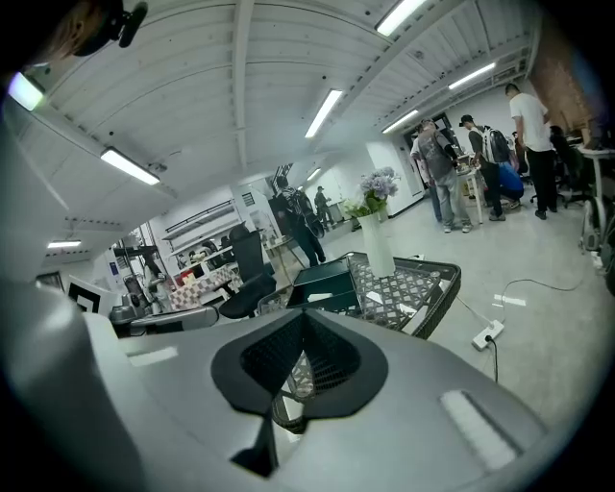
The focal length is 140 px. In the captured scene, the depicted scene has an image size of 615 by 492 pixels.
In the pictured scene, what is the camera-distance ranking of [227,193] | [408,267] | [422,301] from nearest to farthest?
[422,301] < [408,267] < [227,193]

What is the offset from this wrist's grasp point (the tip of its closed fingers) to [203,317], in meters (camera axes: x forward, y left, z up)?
(0.033, 0.115, -0.038)

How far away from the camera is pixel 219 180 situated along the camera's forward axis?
3.30 meters

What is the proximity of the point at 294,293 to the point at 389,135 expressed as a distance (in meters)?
5.65

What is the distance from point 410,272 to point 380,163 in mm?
4418

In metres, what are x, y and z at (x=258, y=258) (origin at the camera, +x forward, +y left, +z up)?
(1.422, 0.479, -0.175)

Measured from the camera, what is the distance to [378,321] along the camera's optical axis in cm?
32.9

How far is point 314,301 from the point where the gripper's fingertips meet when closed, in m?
0.36

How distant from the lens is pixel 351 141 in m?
3.86

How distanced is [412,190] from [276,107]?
15.445 feet

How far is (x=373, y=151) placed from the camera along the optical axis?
11.925 feet

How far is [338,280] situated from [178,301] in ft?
7.32

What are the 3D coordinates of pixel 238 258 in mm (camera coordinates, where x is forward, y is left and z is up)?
(1564, 771, -197)

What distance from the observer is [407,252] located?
1.82 meters

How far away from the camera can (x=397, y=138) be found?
389.1cm

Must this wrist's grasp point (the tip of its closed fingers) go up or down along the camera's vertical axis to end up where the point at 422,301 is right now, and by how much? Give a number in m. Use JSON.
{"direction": "down", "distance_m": 0.108}

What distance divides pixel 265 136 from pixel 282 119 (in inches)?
21.88

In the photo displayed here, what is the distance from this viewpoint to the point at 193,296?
158.7 cm

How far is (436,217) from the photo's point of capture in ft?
6.88

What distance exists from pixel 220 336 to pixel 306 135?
3.23 metres

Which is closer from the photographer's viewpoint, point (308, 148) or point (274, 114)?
point (274, 114)

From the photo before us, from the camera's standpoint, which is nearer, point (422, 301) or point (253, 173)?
point (422, 301)

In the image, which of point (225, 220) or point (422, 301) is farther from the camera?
point (225, 220)

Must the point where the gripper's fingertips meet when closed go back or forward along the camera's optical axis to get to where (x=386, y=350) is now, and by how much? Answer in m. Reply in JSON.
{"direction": "back", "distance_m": 0.053}

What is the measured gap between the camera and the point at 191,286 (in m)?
1.58

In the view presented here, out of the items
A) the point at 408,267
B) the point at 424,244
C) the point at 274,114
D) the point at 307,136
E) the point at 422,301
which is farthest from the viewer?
the point at 307,136

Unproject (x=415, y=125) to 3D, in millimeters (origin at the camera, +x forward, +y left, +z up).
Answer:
(3266, -3535, 3737)
